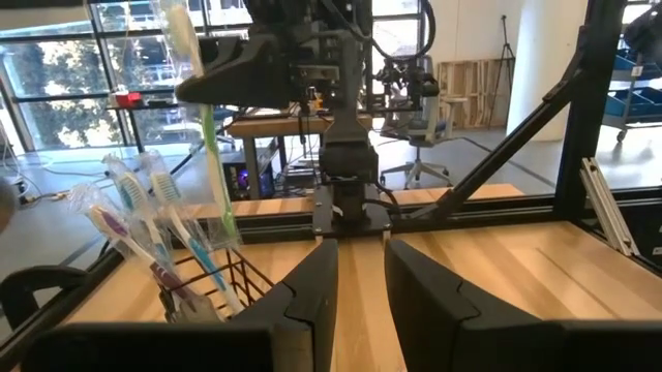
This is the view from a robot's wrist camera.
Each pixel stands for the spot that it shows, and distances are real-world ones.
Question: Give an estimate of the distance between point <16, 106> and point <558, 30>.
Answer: A string stretched from point <16, 106> to point <558, 30> would measure 607.9 centimeters.

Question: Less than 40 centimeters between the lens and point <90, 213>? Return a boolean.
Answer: true

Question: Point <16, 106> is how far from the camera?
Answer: The distance from the camera to point <16, 106> is 388.5 centimeters.

